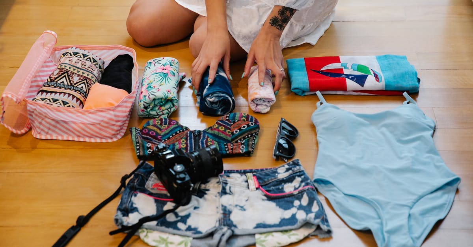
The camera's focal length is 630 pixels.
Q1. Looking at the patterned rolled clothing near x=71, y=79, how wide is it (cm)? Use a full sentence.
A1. Side to side, the width of the patterned rolled clothing near x=71, y=79 is about 10.9 cm.

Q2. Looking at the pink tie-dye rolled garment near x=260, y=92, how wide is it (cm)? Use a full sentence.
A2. Side to side, the width of the pink tie-dye rolled garment near x=260, y=92 is about 6.7 cm.

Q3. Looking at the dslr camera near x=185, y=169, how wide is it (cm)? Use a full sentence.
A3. Side to side, the width of the dslr camera near x=185, y=169 is about 14.8 cm.

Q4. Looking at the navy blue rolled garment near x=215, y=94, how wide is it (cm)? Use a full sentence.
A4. Side to side, the width of the navy blue rolled garment near x=215, y=94 is about 9.1 cm.

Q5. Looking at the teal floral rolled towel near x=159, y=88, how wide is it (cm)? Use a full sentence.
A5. Side to side, the width of the teal floral rolled towel near x=159, y=88 is about 9.4 cm.

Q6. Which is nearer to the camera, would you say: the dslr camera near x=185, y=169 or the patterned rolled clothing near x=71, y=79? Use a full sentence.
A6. Weighing the dslr camera near x=185, y=169 against the patterned rolled clothing near x=71, y=79 for camera distance, the nearer is the dslr camera.

